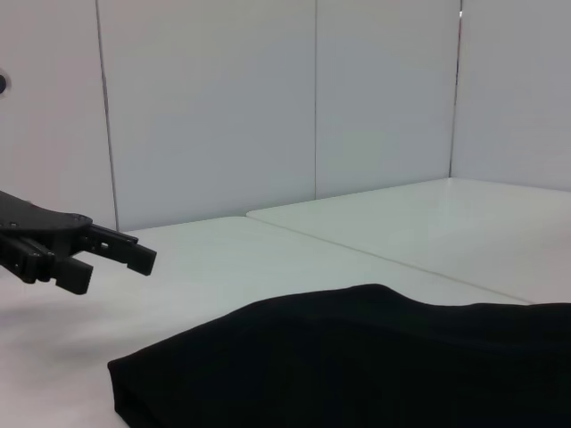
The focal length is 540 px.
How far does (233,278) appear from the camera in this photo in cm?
60.0

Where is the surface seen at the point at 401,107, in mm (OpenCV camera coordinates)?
(233, -227, 1140)

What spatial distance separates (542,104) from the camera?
3.545 feet

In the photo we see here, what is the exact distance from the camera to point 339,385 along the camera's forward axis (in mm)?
369

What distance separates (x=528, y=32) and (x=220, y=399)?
1007mm

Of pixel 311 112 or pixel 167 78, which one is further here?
pixel 311 112

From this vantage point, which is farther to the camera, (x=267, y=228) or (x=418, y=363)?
(x=267, y=228)

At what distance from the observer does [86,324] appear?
48.5cm

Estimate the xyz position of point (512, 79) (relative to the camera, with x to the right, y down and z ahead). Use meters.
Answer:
(0.454, -0.277, 1.117)

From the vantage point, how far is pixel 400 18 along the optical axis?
1.083m

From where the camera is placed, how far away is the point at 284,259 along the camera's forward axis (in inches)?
26.34

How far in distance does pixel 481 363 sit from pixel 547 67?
0.847 meters

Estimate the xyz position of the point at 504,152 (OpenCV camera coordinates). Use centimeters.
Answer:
(45.5, -13.3, 116.1)

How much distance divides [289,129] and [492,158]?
487 millimetres

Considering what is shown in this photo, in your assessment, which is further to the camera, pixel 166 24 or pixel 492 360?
pixel 166 24

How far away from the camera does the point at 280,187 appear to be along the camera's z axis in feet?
3.269

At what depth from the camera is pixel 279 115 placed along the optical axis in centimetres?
96.3

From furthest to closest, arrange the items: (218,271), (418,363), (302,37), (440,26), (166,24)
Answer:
(440,26) > (302,37) > (166,24) > (218,271) > (418,363)

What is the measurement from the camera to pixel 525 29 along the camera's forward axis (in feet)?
3.539

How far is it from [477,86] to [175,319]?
36.78 inches

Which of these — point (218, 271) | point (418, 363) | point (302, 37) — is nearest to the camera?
point (418, 363)

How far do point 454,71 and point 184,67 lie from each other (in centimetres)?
65.2

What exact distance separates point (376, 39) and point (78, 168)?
0.613 meters
